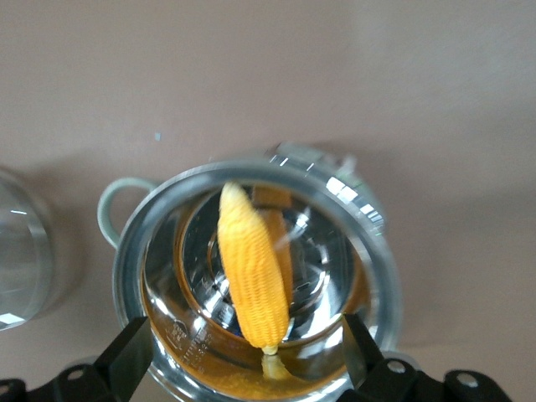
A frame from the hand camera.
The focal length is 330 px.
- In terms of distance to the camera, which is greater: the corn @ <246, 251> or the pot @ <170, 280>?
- The pot
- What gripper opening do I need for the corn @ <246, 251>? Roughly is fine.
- Approximately 2 inches
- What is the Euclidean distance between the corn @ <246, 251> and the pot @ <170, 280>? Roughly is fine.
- Approximately 4 inches
